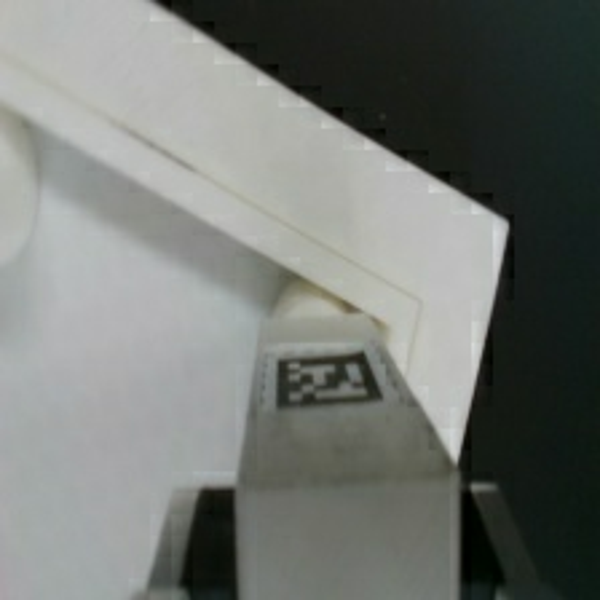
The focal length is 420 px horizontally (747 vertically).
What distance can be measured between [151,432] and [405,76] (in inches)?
4.61

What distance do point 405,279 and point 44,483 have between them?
0.137m

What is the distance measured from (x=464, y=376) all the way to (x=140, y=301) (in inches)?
4.35

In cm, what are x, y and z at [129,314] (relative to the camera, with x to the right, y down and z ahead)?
(-6.2, 0.4, 15.2)

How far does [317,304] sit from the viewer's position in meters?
0.133

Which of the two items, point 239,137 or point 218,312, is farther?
point 218,312

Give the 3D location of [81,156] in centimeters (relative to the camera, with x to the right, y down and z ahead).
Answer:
(-7.6, -2.7, 14.5)

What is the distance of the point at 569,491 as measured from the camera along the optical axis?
0.166 m

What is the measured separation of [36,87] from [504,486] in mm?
174

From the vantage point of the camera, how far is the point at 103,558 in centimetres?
16.2

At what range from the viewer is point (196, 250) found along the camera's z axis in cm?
15.0

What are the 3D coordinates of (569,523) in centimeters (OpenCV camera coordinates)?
(10.4, 5.1, 16.7)

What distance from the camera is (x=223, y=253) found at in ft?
0.495

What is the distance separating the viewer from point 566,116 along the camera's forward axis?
0.497ft

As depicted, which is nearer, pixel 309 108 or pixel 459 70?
pixel 309 108

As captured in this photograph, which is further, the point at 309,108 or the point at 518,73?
the point at 518,73

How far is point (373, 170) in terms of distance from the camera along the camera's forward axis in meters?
0.123

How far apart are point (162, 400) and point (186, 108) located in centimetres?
6.6

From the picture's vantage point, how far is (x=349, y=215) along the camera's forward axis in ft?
0.406

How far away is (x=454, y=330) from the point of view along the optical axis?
5.06 inches

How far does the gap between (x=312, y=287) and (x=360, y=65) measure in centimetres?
4.8
